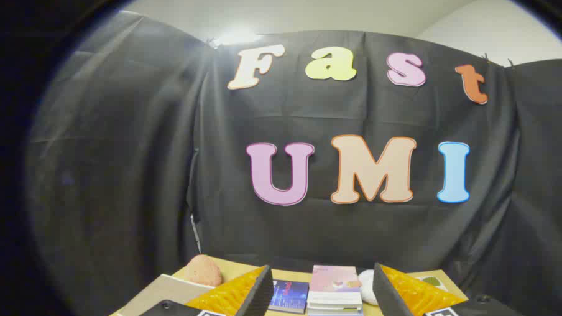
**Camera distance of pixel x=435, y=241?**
Somewhere near 63.9cm.

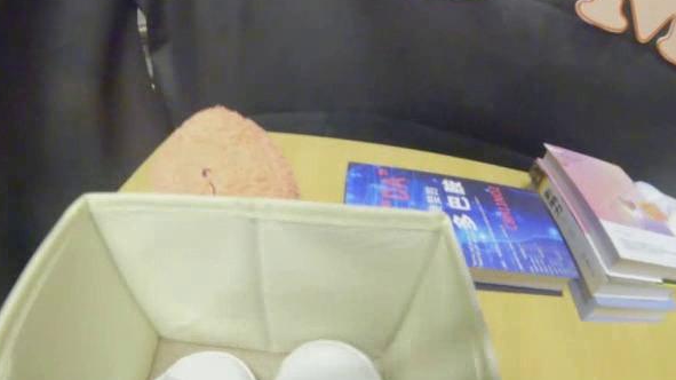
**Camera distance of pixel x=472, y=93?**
Somewhere near 62.3cm.

